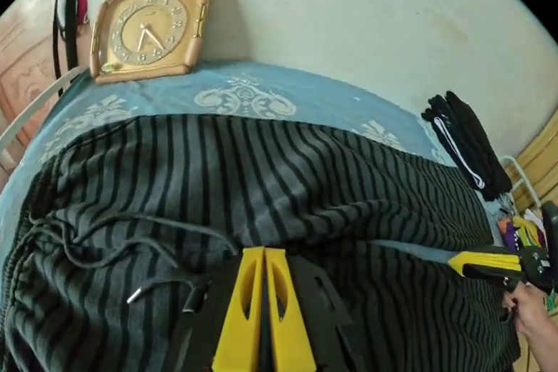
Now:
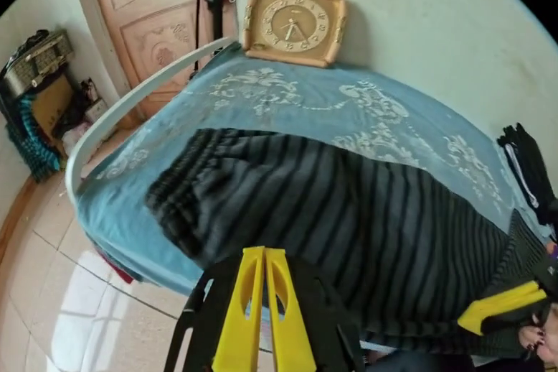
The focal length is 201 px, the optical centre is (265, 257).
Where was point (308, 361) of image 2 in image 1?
on the gripper
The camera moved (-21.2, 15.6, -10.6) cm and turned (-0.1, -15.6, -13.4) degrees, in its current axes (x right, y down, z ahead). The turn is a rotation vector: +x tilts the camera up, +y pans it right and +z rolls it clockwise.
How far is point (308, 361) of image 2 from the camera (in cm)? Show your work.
In image 1: it moves with the camera, so can't triangulate
Depth ≈ 6.5 cm
